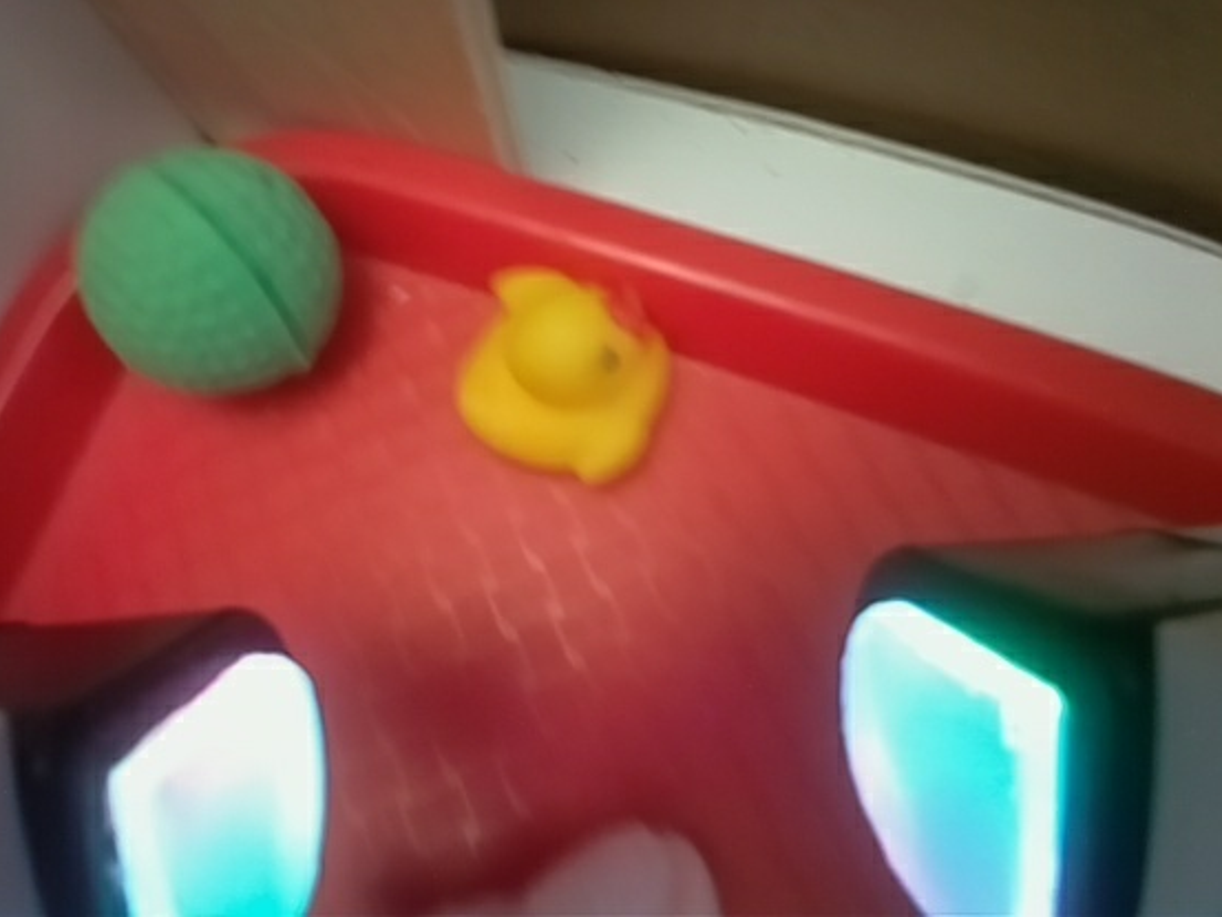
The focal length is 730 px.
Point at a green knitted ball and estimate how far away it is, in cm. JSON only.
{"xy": [208, 268], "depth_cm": 10.5}
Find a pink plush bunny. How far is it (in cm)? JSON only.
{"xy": [595, 878], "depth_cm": 8.8}
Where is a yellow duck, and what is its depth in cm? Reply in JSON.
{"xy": [564, 374], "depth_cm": 10.6}
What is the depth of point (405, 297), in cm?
13.8
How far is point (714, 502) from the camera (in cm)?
12.2
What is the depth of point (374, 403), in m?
0.131
